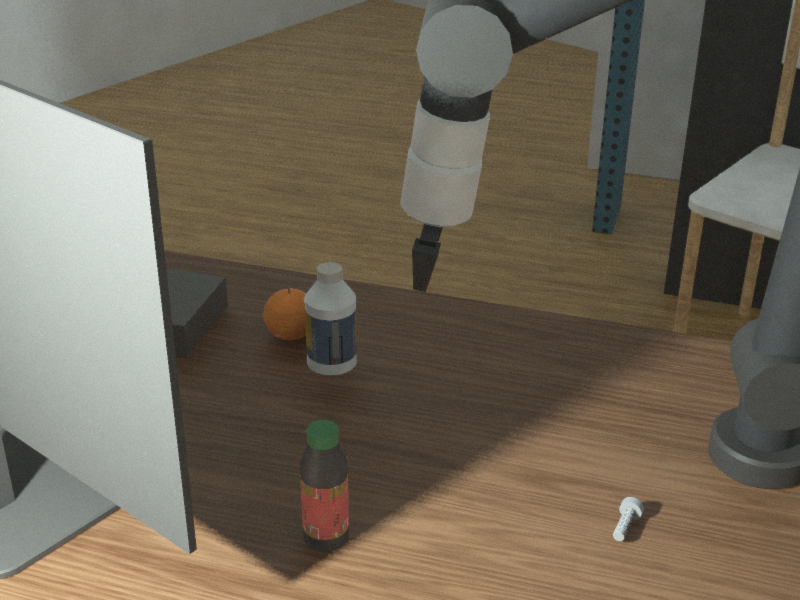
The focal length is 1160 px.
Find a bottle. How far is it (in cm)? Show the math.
Location: (324, 488)
Edges: (301, 486), (347, 484)
Apparent span = sqrt((347 - 301)**2 + (486 - 484)**2) = 46 px
Physical span ~ 4.4 cm
Depth = focal length * physical span / apparent span = 1160 * 4.4 / 46 = 111.0 cm
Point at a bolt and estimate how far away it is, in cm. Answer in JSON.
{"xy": [629, 514], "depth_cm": 116.7}
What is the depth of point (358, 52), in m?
4.665
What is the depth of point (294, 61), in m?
4.566
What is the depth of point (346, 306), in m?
1.365
